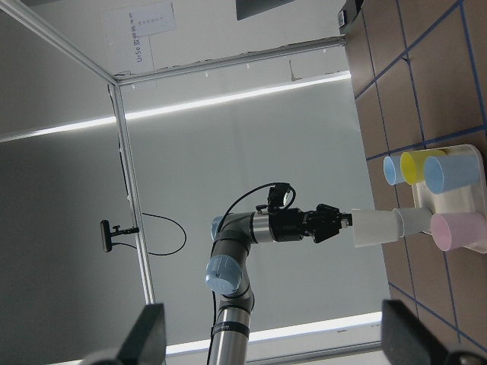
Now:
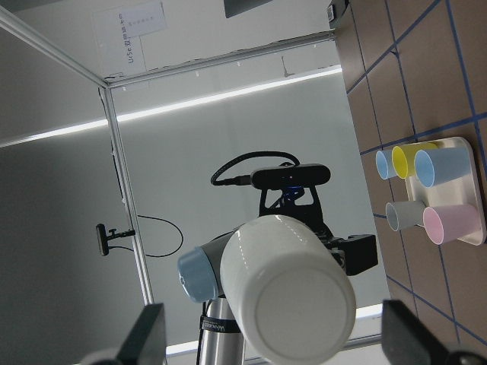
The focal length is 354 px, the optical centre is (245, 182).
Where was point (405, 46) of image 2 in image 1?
[417, 53]
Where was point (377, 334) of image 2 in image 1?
[378, 340]
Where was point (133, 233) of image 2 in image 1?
[137, 231]
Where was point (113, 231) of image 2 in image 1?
[117, 228]
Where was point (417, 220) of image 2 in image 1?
[423, 227]
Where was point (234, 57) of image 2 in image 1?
[244, 59]
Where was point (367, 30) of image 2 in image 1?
[378, 37]
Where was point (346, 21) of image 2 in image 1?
[357, 27]
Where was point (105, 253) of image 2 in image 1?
[108, 250]
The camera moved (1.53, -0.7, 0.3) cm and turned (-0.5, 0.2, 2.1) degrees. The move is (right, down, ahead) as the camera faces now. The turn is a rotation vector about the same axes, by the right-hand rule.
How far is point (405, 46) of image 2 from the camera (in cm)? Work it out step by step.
In image 1: (417, 53)
Lens distortion: small
Without the rotation = (417, 53) rotated by (0.5, -0.2, -2.1) degrees = (411, 43)
Disparity in x = 411 - 405 = 6 px, too small to triangulate
Depth ≈ 83.6 cm
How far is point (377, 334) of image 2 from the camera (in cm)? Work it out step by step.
In image 1: (378, 340)
Lens distortion: small
Without the rotation = (378, 340) rotated by (0.5, -0.2, -2.1) degrees = (382, 331)
Disparity in x = 382 - 377 = 5 px, too small to triangulate
Depth ≈ 142.7 cm
